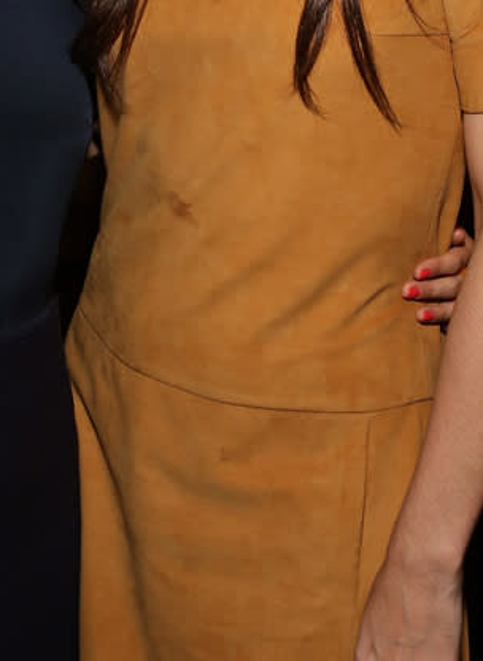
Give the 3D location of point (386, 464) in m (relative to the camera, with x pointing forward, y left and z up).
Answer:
(1.51, -0.14, -0.13)

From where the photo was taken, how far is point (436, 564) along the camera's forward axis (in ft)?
4.71

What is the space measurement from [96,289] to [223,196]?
0.79ft

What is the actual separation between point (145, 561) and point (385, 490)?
274 millimetres

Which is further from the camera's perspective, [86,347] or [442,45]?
[86,347]

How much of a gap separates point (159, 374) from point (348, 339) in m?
0.20

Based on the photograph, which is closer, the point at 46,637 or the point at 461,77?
the point at 461,77

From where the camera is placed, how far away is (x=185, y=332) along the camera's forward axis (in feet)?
4.96

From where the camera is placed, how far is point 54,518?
1.67 metres

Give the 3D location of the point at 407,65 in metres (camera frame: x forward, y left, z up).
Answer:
(1.39, -0.15, 0.24)

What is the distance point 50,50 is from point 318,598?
61 cm

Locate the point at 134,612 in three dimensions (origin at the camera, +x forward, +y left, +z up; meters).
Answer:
(1.69, 0.12, -0.30)

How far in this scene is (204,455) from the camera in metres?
1.54

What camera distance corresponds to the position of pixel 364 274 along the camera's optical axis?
146 cm

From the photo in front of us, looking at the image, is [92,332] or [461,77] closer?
[461,77]

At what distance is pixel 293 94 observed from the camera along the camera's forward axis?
1405mm

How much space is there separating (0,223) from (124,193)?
0.42ft

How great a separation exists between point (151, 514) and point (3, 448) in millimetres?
164

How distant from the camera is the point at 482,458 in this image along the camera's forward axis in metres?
1.40

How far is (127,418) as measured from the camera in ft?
5.24

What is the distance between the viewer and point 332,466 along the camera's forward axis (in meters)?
1.51
